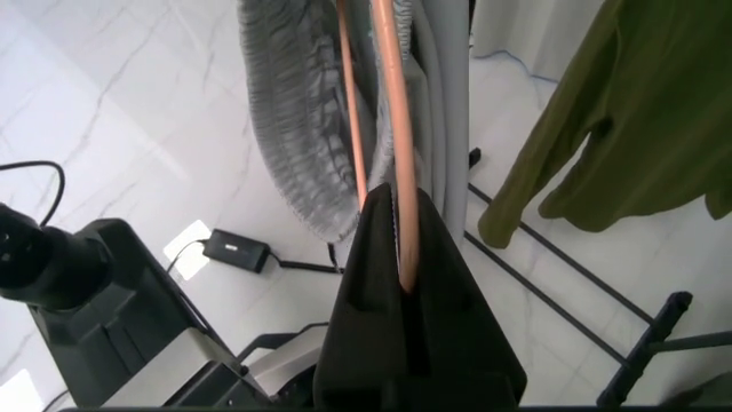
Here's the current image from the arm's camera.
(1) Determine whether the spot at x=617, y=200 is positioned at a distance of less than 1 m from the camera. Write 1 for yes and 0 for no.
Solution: 1
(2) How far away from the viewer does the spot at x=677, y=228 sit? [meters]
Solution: The spot at x=677, y=228 sits about 1.083 m away.
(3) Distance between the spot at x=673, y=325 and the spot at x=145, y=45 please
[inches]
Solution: The distance is about 87.9 in.
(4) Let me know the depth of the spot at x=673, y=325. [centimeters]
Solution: The spot at x=673, y=325 sits about 96.2 cm away.
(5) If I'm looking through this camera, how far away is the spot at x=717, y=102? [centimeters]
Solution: Somewhere near 45.9 cm.
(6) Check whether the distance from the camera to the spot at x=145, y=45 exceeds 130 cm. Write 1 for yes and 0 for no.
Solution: 1
